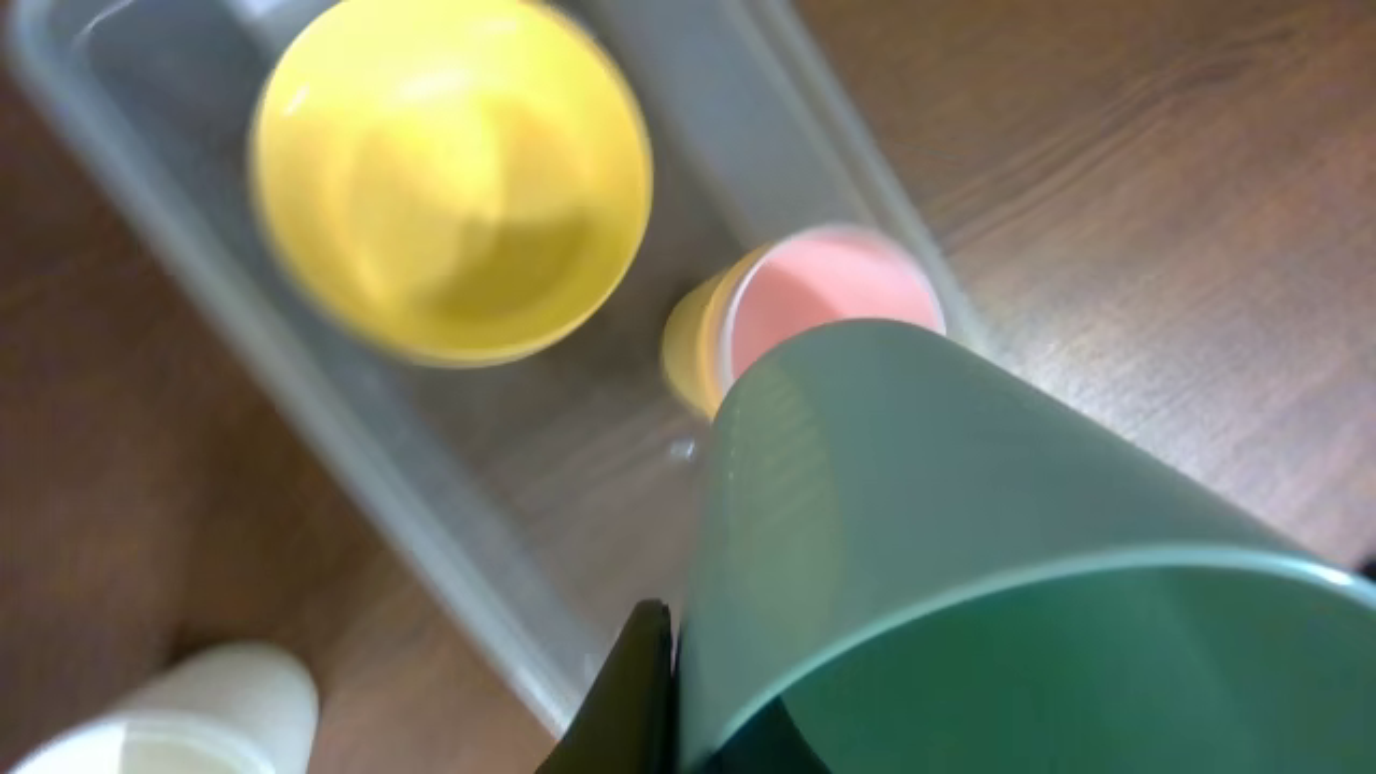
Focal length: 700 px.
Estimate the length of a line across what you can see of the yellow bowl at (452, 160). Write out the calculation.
Actual size ≈ 12.3 cm
Opposite edges: (252, 182), (650, 182)
Apparent size = 650 - 252 = 398 px
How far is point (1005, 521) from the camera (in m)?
0.066
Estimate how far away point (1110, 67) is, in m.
0.369
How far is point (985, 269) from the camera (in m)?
0.352
